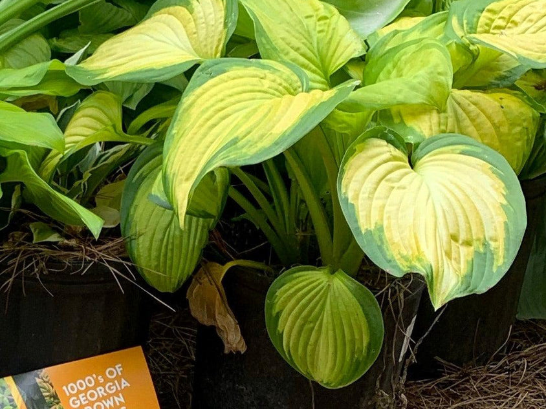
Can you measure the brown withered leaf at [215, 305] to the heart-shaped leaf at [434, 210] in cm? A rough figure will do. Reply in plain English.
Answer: approx 33 centimetres
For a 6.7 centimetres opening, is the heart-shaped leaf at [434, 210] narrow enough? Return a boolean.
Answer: False
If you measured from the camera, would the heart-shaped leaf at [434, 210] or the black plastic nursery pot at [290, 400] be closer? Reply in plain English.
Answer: Pretty sure it's the heart-shaped leaf.
